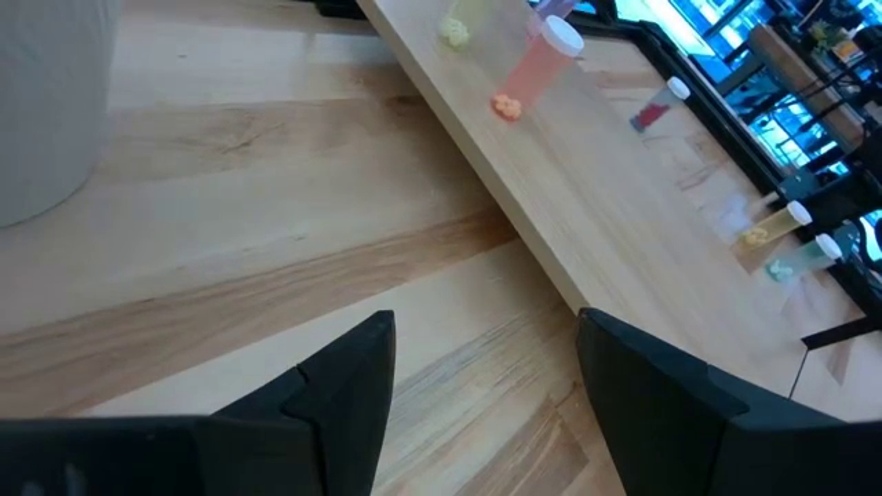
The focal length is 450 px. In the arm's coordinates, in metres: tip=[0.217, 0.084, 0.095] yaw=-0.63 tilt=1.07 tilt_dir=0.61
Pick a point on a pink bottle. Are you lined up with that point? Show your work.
Pink bottle: pixel (558, 43)
Going straight down, the gripper lands at: (335, 430)
Offset right in the picture ≈ 0.064 m
Offset up in the picture ≈ 0.193 m
Picture right, in the arm's axes = (cos(yaw), sin(yaw)) = (cos(-0.63), sin(-0.63)) = (0.808, -0.589)
Picture up, in the arm's axes = (-sin(yaw), cos(yaw)) = (0.589, 0.808)
Move = offset right × picture right + offset up × picture up = 0.064 × (0.808, -0.589) + 0.193 × (0.589, 0.808) = (0.165, 0.118) m
Target = tip + move = (0.217, 0.084) + (0.165, 0.118) = (0.382, 0.202) m
Length of the move = √(0.165² + 0.118²) = 0.203 m
Lined up (within 0.02 m)? 0.203 ≥ 0.02, so no
